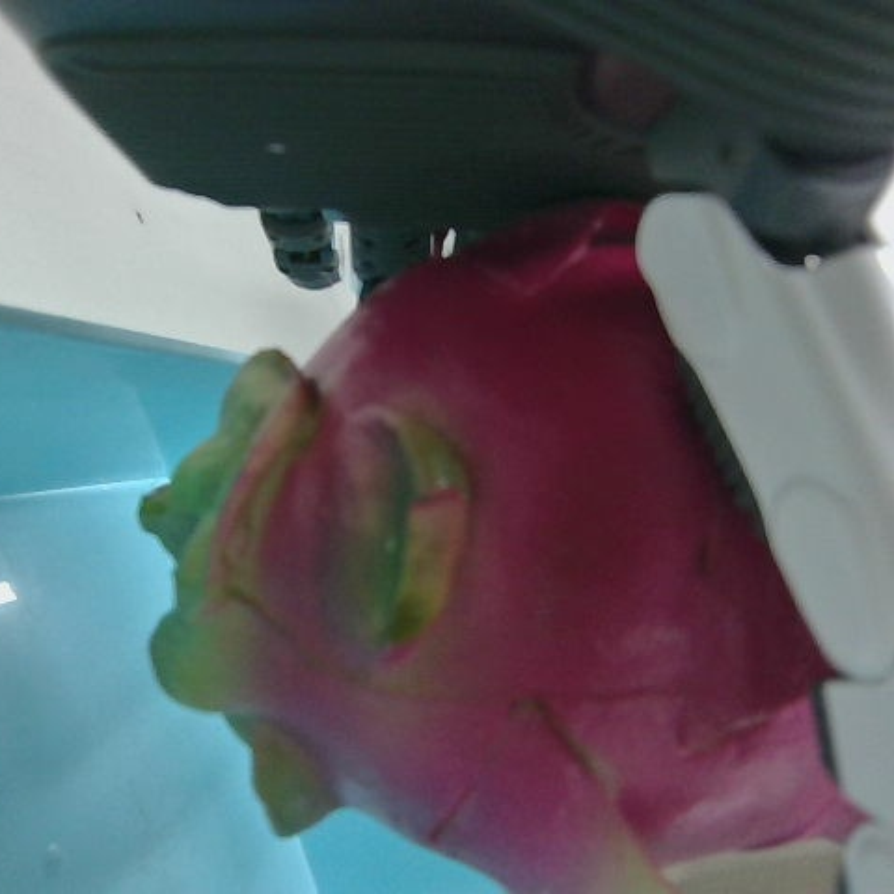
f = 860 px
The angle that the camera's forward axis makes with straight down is 80 deg.
